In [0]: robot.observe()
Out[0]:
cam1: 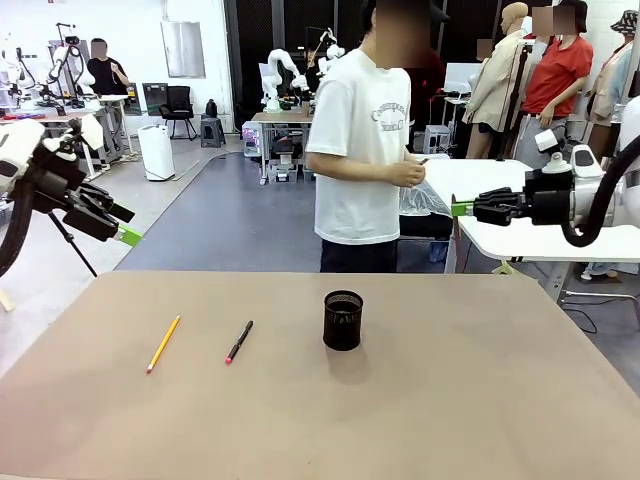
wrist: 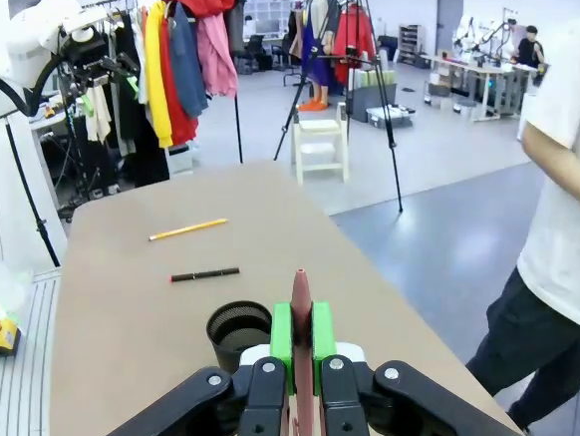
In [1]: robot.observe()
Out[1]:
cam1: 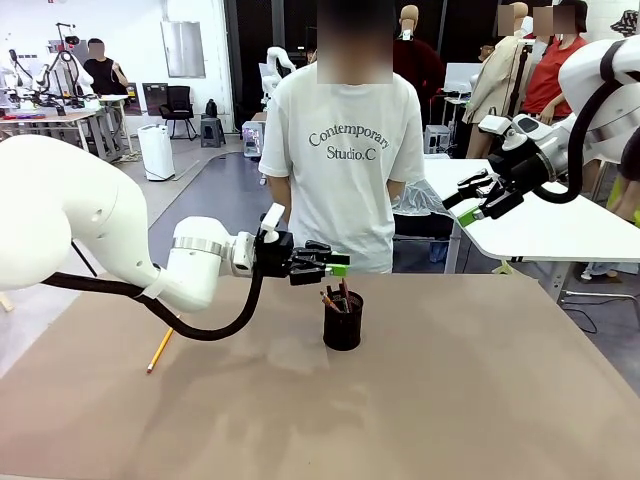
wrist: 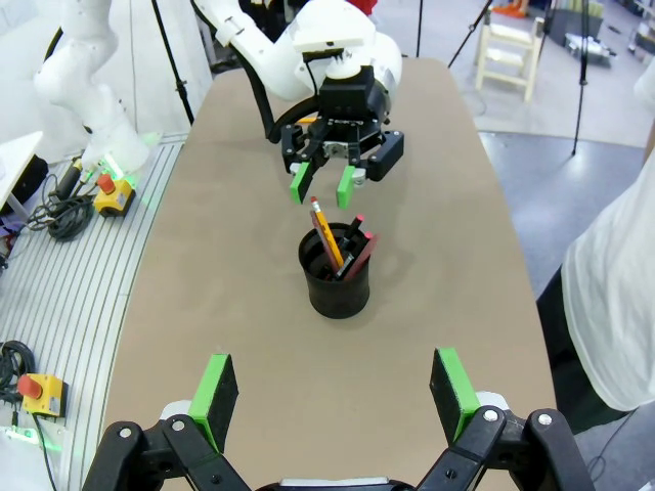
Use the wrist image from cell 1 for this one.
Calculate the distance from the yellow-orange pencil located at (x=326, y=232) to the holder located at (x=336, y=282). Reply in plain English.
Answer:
The Euclidean distance from the yellow-orange pencil located at (x=326, y=232) to the holder located at (x=336, y=282) measures 0.06 m.
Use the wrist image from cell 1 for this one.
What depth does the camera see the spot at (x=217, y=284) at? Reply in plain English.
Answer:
The distance from the camera to the spot at (x=217, y=284) is 0.53 m.
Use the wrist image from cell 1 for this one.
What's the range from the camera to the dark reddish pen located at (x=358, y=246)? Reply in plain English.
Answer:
The camera sees the dark reddish pen located at (x=358, y=246) at a depth of 0.43 m.
